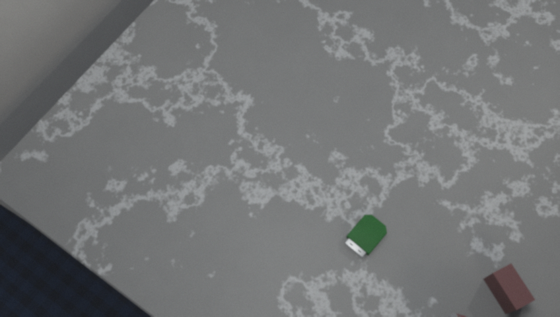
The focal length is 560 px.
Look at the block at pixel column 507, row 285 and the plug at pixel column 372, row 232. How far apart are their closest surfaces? 11.9 centimeters
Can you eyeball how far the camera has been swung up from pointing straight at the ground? 23°
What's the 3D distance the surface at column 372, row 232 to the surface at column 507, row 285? 15.4 centimeters
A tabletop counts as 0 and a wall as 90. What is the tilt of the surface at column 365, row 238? 0°
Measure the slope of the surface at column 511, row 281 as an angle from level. 0°
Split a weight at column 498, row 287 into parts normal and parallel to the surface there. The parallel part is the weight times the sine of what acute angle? 89°
